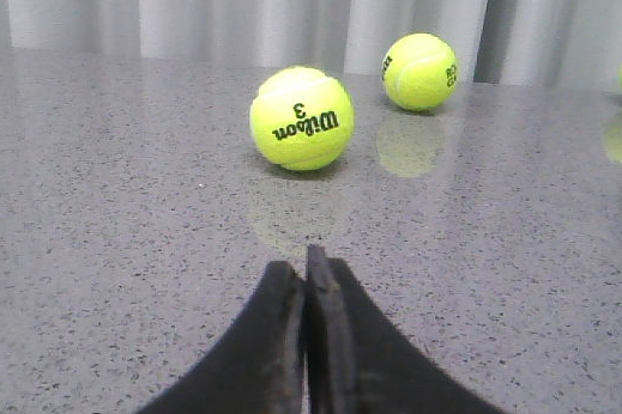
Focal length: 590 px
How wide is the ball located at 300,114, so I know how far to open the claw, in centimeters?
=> 6.6
